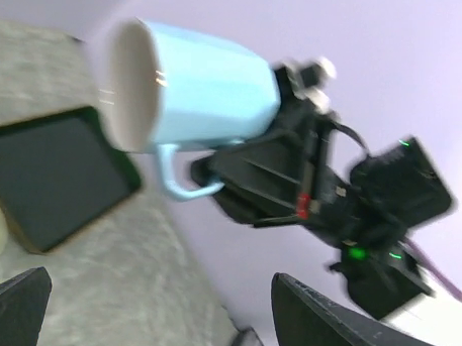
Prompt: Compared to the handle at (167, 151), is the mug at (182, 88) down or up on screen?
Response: up

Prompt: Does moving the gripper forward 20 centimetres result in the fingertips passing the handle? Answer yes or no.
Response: yes

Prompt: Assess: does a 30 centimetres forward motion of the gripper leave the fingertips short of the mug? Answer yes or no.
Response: no

